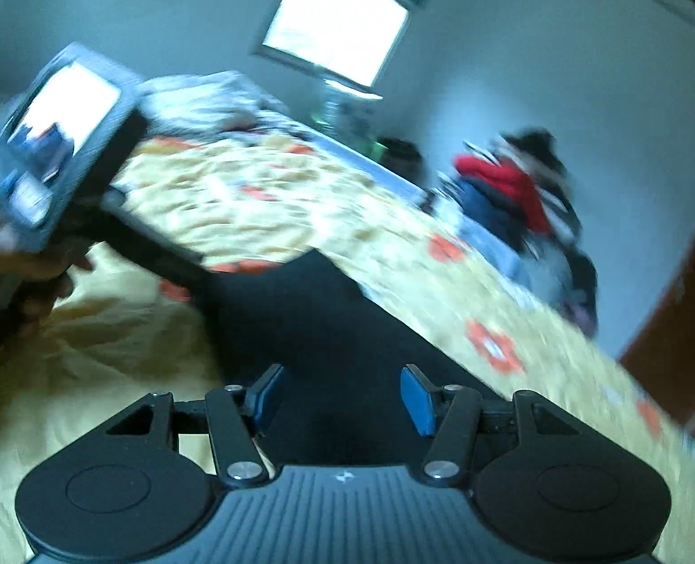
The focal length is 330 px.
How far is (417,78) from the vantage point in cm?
257.8

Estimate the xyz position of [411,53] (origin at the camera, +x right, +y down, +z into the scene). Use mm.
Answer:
(557, -1991, 2390)

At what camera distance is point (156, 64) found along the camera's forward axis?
144.8 centimetres

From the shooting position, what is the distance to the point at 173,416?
0.249ft

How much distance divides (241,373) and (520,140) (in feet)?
7.253

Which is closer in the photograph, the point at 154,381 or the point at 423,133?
the point at 154,381

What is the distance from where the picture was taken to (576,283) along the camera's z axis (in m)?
1.784

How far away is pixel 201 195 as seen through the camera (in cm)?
43.1

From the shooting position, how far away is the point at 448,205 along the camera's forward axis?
0.997 metres

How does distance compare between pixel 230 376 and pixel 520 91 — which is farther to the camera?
pixel 520 91

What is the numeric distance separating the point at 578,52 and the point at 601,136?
745 mm

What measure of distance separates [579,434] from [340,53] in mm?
2714

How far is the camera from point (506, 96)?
217.9cm

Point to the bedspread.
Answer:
(267, 195)

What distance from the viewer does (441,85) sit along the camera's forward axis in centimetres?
254.5

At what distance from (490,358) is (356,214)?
0.351 metres

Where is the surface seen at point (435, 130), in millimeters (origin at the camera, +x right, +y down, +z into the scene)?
(762, -1327, 2649)

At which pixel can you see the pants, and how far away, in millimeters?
(321,325), 262 millimeters

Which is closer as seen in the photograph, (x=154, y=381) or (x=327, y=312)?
(x=154, y=381)
